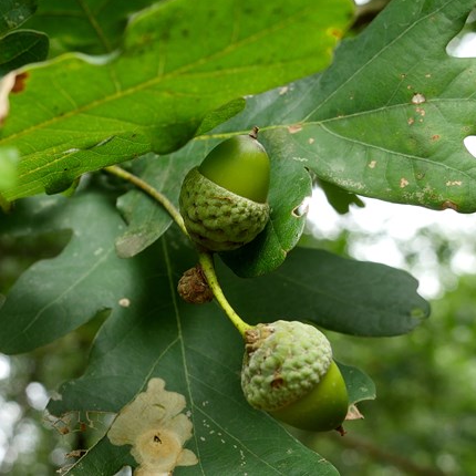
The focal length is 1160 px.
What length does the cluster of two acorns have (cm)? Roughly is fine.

approx. 5 cm

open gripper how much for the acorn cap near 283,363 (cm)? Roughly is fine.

approx. 2 cm

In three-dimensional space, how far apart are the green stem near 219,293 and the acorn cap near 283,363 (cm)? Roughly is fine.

approx. 2 cm

